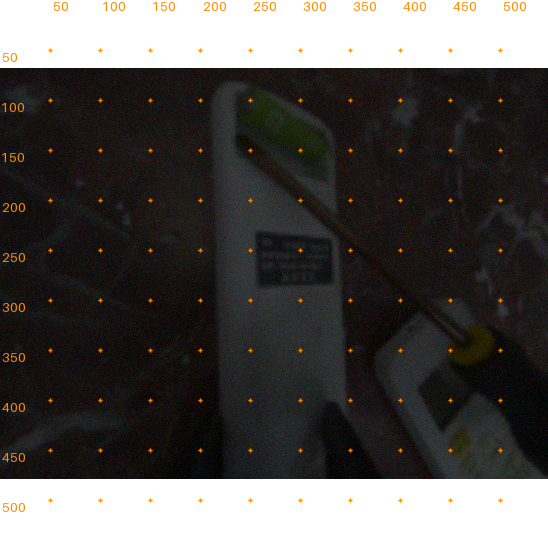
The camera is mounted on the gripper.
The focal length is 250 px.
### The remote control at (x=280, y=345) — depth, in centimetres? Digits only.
8.5

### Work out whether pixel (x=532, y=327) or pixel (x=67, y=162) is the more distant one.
pixel (x=532, y=327)

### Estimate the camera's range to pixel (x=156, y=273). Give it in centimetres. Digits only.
10.2

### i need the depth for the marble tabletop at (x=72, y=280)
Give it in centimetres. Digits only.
9.4

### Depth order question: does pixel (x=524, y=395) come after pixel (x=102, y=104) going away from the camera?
No.

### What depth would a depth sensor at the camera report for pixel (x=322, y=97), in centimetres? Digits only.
12.7

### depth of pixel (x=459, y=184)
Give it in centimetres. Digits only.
14.9

